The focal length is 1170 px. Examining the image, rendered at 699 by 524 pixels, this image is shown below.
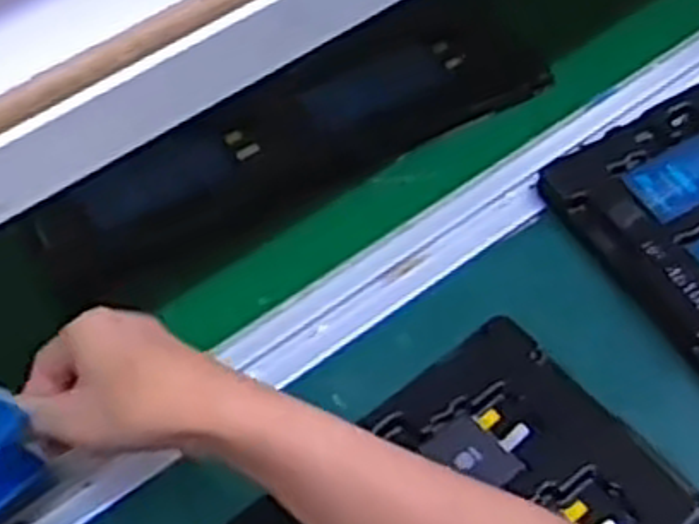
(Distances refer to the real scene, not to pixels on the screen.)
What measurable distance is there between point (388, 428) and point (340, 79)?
10.25 inches

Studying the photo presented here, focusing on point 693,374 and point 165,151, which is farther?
point 165,151

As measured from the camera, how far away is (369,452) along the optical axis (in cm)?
48.9

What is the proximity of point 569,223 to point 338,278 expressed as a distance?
0.138 meters

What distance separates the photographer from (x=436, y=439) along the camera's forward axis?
0.577 m

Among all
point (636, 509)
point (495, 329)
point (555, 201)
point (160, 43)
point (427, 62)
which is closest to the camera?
point (160, 43)

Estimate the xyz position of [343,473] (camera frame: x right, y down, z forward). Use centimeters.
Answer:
(-0.2, 8.6, 48.4)

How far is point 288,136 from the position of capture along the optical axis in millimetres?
746

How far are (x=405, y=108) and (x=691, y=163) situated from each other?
191 millimetres

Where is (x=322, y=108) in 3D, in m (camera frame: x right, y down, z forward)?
(-0.016, -0.098, 0.753)

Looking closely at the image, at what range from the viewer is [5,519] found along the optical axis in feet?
2.022

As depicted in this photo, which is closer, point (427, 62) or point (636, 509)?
point (636, 509)

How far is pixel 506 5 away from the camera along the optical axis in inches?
30.77

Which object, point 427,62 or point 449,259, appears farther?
point 427,62

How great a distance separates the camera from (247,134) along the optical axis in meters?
0.738

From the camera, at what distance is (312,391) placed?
63.0 cm

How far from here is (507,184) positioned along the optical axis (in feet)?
2.334

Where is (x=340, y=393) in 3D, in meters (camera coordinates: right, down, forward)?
(-0.004, 0.070, 0.633)

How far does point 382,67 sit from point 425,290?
0.163 metres

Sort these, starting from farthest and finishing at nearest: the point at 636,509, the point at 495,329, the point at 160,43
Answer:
the point at 495,329, the point at 636,509, the point at 160,43

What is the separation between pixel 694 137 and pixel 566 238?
0.103m

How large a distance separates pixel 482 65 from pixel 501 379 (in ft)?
0.929

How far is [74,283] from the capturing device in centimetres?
70.5
